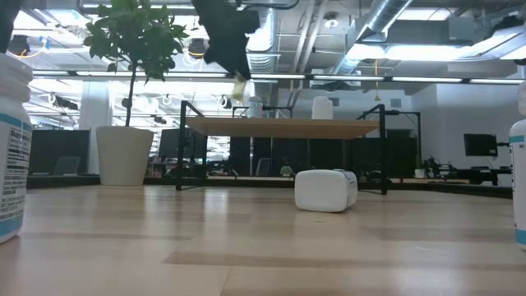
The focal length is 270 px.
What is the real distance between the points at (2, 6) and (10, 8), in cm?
1.6
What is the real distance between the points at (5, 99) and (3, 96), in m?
0.007
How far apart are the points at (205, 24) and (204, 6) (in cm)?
3.1
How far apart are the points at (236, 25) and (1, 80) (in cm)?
36.2
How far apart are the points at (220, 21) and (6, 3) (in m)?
0.320
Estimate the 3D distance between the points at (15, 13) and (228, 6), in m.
0.342
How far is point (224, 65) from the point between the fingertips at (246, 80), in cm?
5.3
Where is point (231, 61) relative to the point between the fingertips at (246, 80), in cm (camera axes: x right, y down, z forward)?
-2.6, -2.7, -3.7
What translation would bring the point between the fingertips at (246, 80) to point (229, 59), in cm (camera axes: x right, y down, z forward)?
-2.9, -3.0, -3.8
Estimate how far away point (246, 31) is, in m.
0.572
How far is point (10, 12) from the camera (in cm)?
40.9
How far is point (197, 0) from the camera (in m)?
0.501
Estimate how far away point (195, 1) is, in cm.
50.5
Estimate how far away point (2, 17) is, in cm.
39.4
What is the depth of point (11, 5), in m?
0.407
